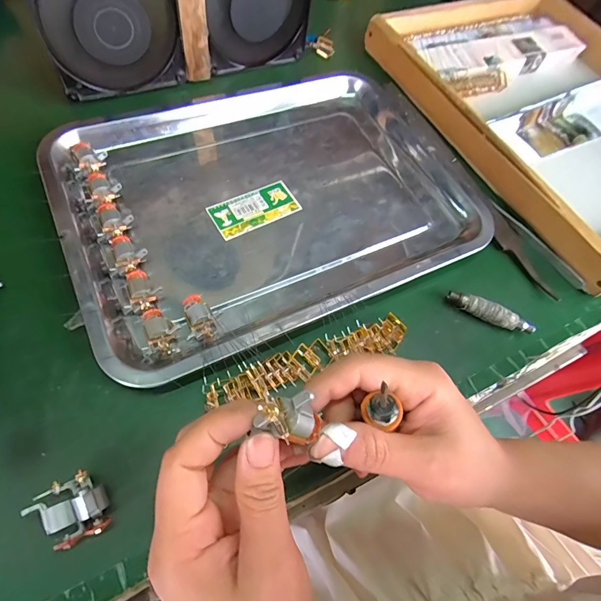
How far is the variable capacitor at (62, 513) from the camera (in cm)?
21.6
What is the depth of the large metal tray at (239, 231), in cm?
35.4
